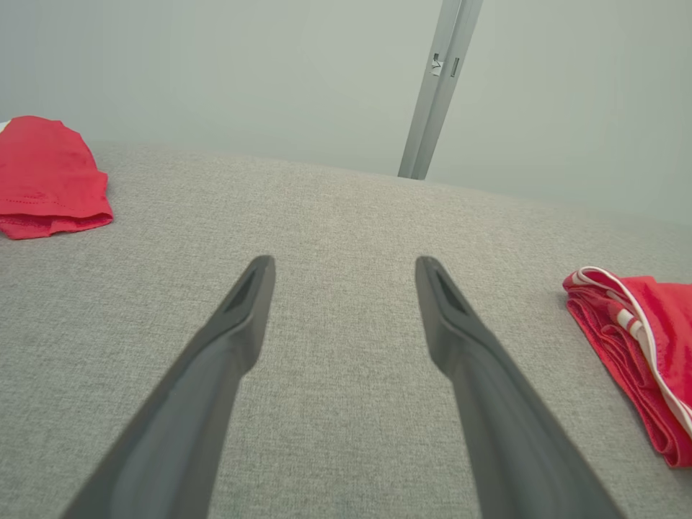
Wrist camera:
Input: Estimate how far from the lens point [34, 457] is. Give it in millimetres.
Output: Depth: 151 millimetres.
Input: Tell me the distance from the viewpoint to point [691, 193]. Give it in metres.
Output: Its depth is about 0.849 metres.
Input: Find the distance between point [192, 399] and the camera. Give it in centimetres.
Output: Approximately 6.5 centimetres.
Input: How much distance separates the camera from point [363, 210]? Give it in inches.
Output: Estimated at 14.3 inches.
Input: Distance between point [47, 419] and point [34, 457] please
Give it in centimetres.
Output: They're about 1.8 centimetres apart.
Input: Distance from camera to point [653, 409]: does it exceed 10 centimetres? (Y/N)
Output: Y
